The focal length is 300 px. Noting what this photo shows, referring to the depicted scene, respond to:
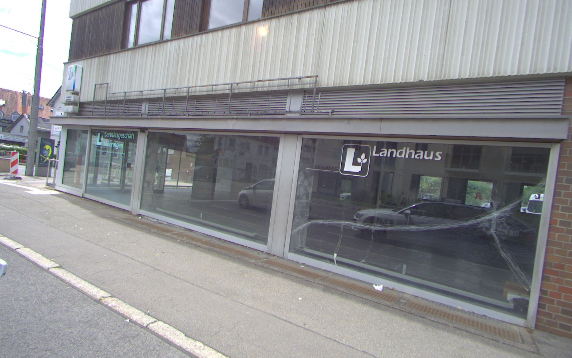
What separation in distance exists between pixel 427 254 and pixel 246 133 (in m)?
5.09

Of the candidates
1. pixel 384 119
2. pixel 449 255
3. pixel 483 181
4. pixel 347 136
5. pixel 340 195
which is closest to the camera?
pixel 384 119

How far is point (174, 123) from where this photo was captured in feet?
23.2

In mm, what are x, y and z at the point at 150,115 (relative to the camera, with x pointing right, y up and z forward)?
(-3558, 1607, 7953)

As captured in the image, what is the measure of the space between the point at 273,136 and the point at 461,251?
246 inches

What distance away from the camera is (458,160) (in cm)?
1352

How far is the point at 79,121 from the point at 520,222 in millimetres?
16821

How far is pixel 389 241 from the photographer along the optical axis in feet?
26.6

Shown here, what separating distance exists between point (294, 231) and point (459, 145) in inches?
119

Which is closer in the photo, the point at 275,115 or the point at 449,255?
the point at 275,115

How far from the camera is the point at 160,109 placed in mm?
7913

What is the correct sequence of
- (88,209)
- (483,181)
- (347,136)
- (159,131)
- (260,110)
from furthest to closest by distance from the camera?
(483,181)
(88,209)
(159,131)
(260,110)
(347,136)

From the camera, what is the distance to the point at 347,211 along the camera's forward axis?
17.2 metres

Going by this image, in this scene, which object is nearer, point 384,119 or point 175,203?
point 384,119

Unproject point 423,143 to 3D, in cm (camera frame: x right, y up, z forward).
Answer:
(204, 50, 443)

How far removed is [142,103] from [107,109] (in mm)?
1923

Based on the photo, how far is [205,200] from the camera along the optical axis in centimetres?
1297

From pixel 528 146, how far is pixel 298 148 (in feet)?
11.0

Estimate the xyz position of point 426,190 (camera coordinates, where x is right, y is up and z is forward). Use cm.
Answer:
(672, -51, 1428)

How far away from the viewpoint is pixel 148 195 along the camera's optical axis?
27.8ft

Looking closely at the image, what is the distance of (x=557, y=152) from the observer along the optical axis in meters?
3.61

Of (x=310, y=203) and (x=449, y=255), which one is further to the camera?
(x=449, y=255)

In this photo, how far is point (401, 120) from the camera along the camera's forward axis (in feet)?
14.1
